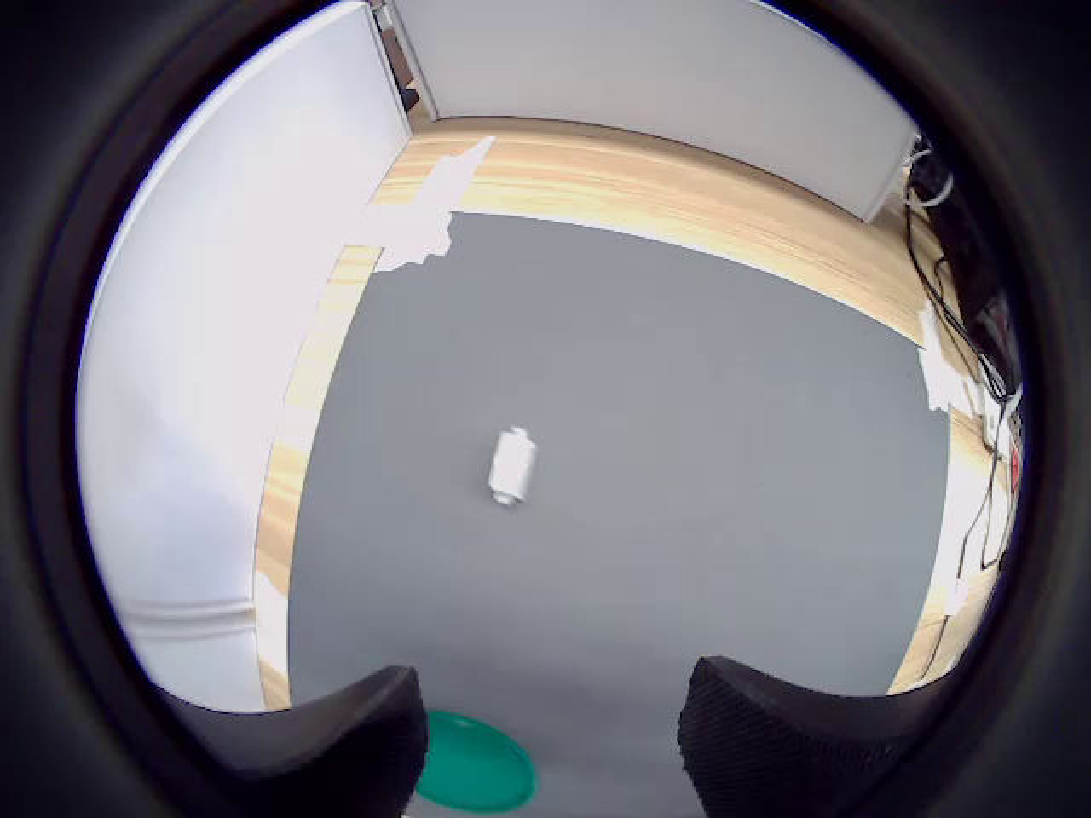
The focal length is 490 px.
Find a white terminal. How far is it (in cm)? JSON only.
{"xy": [513, 459], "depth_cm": 19.4}
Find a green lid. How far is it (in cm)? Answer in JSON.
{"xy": [479, 774], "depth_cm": 17.4}
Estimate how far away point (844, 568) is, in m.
0.19
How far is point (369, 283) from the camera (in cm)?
24.8
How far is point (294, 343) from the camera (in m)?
0.24
